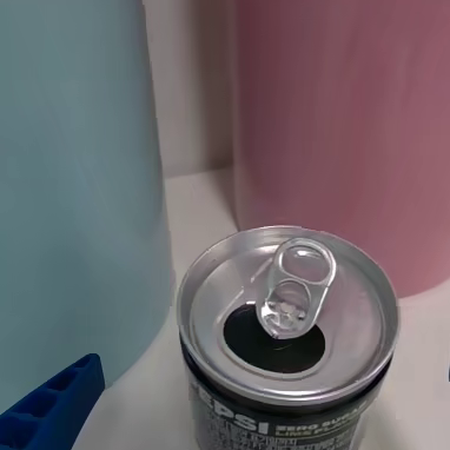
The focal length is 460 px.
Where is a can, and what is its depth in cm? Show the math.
Pixel: (282, 355)
Opposite edges: (191, 400), (386, 369)
Span in pixels = sqrt((386 - 191)^2 + (400 - 369)^2) = 197 px
Physical span ≈ 4.7 cm
Distance from the camera = focal length * physical span / span in pixels = 460 * 4.7 / 197 = 11.0 cm
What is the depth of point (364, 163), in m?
0.187
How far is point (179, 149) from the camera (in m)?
0.311
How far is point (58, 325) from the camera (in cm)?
15.9
